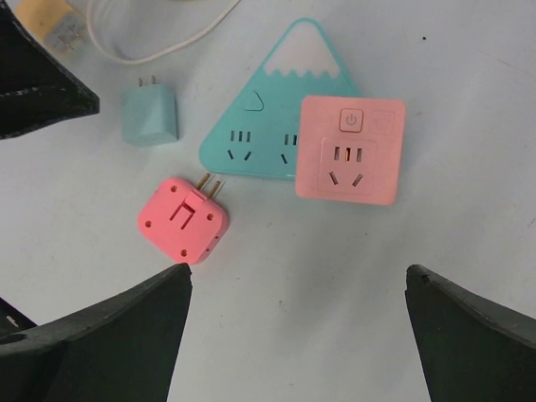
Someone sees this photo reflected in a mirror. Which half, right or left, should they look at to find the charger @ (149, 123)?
Right
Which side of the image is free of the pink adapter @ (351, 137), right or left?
Left
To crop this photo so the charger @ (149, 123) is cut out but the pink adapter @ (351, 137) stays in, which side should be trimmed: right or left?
Left
